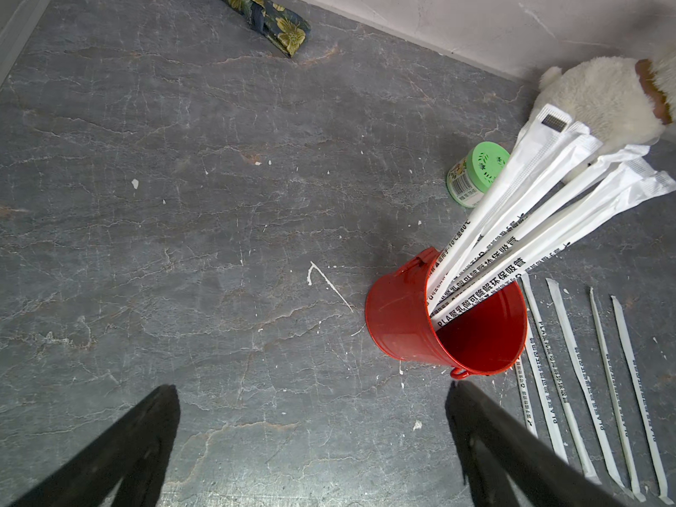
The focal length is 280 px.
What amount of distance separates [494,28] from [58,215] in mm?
639

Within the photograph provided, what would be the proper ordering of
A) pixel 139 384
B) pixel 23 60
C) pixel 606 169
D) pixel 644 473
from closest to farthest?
pixel 606 169 < pixel 139 384 < pixel 23 60 < pixel 644 473

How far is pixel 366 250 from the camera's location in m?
0.342

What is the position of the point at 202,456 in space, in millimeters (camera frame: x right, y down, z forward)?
(-119, 165, 244)

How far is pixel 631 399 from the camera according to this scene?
413 millimetres

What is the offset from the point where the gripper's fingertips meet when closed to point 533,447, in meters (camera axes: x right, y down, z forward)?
(0.055, -0.003, -0.022)

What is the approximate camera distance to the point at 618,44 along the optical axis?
0.488m

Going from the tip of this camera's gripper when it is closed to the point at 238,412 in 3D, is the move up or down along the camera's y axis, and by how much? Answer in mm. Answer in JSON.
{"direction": "down", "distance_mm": 90}

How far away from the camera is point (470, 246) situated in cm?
22.0

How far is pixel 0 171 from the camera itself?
0.241 meters

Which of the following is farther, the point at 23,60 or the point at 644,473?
the point at 644,473

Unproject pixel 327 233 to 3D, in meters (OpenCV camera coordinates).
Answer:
(-0.014, -0.022, 0.331)

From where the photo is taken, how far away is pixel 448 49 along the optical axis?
50.2 cm

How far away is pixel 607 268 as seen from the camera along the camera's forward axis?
1.521 ft

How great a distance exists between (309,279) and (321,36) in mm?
333

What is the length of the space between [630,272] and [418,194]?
14.42 inches

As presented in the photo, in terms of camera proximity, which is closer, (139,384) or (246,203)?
(139,384)

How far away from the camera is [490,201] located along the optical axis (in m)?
0.199

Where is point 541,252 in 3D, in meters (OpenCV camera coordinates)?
(0.141, -0.001, 0.212)

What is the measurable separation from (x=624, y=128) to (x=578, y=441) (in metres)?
0.377

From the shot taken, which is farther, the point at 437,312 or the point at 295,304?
the point at 295,304

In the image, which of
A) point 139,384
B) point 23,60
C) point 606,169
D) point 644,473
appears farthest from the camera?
point 644,473

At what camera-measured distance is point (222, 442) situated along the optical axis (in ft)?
0.824

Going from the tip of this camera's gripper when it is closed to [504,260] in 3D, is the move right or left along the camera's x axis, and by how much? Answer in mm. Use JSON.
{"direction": "right", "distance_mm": 129}

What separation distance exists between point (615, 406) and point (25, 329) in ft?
2.135

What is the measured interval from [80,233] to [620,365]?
0.664m

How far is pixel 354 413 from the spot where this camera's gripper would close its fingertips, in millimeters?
224
